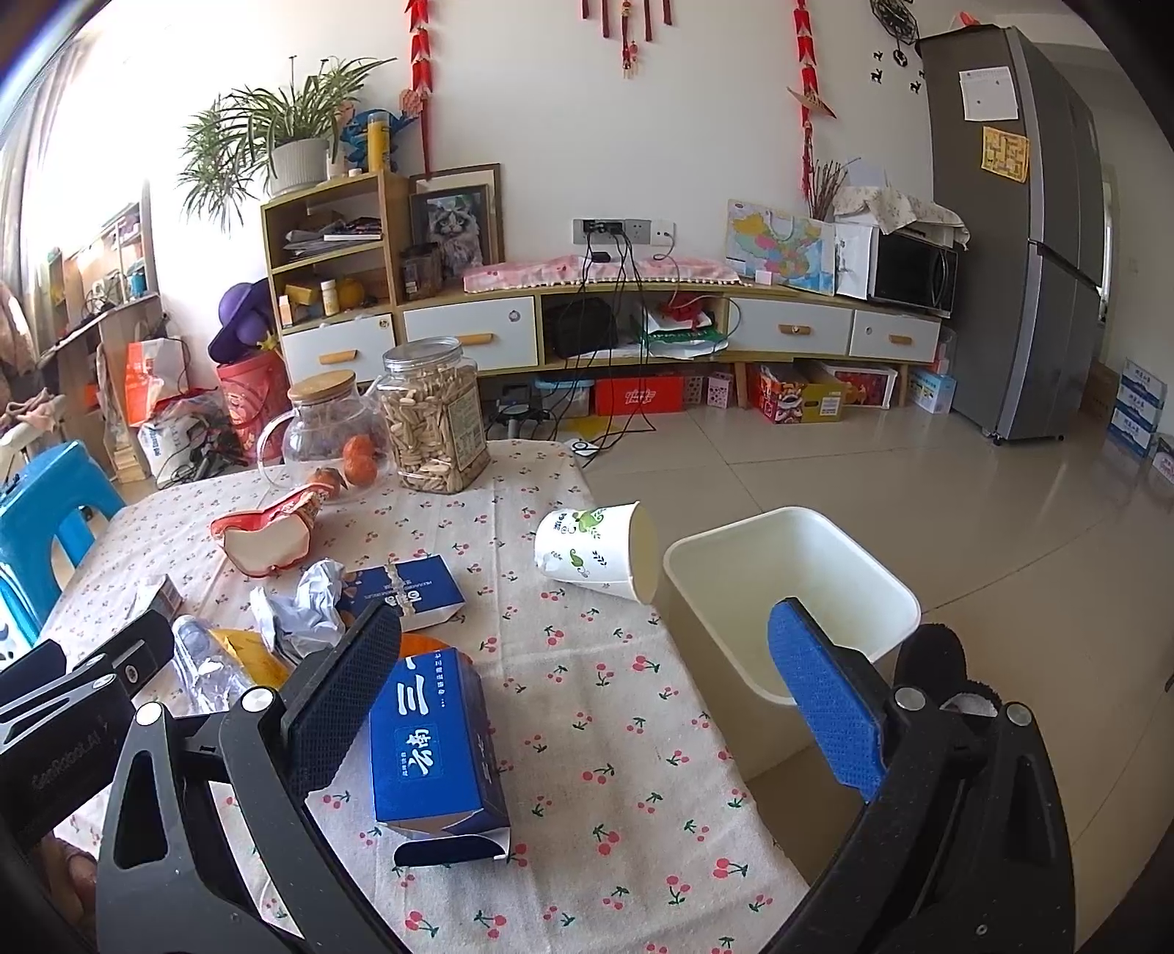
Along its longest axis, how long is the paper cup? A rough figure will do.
91 millimetres

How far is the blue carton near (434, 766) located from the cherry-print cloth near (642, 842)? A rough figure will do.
113 millimetres

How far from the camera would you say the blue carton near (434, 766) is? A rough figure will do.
178 millimetres

